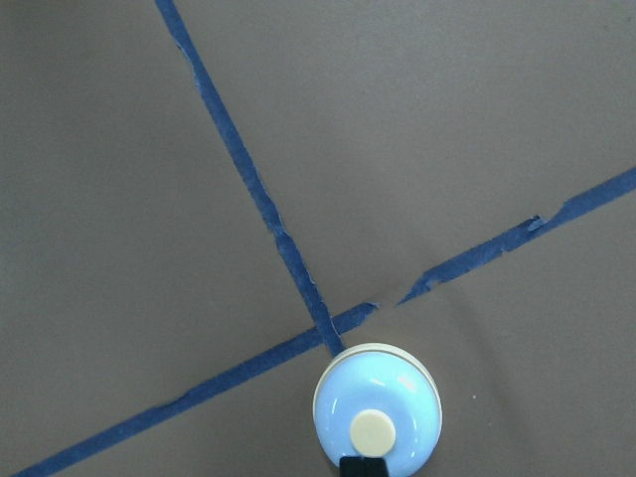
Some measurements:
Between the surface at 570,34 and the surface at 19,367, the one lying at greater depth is the surface at 19,367.
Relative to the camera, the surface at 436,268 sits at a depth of 9.5 in.
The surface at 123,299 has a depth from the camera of 10.7 in.
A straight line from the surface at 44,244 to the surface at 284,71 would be 7.1 in long.
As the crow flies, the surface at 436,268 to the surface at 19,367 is 10.0 in.
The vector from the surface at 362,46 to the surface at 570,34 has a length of 4.3 in.
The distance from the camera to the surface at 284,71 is 10.4 in.
